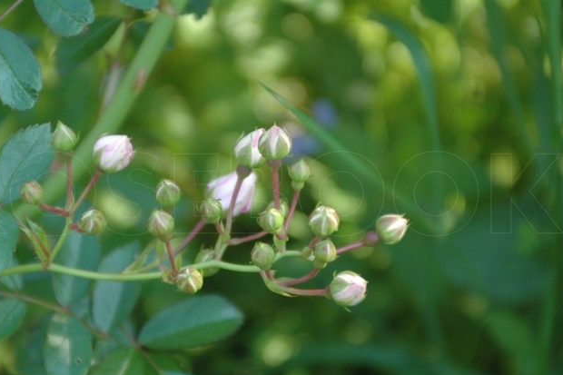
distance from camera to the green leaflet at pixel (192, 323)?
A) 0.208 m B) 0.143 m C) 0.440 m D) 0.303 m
D)
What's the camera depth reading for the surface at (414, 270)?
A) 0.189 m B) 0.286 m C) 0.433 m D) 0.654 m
C)
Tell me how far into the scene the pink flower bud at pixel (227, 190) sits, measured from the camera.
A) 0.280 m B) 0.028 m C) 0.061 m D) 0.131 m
A)
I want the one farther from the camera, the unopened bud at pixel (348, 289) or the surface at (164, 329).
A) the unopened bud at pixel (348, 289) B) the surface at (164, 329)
B)
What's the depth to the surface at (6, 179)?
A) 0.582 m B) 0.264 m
B)
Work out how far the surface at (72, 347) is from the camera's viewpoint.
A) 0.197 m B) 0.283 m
B)
